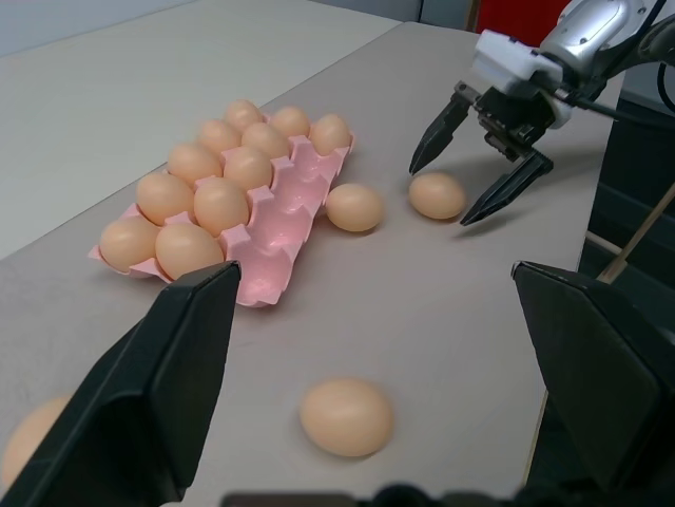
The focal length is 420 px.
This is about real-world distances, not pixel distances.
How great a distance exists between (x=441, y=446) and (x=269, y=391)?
97 millimetres

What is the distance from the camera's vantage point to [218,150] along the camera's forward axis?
0.359 meters

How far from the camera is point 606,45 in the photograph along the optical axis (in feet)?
0.963

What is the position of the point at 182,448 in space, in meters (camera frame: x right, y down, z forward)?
(-0.026, 0.032, 0.069)

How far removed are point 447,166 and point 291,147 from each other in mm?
153

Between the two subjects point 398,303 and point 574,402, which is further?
point 398,303

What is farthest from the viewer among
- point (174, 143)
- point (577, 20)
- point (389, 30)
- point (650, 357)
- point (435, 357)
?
point (389, 30)

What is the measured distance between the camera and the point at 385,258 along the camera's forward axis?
314mm

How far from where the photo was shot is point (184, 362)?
0.226 feet

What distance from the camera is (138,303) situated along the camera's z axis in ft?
0.914

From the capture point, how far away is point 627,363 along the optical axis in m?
0.065

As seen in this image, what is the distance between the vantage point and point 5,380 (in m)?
0.234

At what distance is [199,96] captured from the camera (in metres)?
0.518

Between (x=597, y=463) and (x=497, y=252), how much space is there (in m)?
0.264

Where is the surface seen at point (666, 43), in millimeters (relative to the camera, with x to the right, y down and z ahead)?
(231, -149, 287)

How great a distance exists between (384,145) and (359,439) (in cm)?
31.5

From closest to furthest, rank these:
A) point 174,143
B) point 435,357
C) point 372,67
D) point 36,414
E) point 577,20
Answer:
point 36,414, point 435,357, point 577,20, point 174,143, point 372,67

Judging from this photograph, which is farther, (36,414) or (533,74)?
(533,74)

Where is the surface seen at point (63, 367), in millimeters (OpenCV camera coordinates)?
(-161, 66, 242)

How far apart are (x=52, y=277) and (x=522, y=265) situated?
0.314 m

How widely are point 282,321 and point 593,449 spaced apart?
8.38 inches

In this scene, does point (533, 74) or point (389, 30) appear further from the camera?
point (389, 30)

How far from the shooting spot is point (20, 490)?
5.2cm
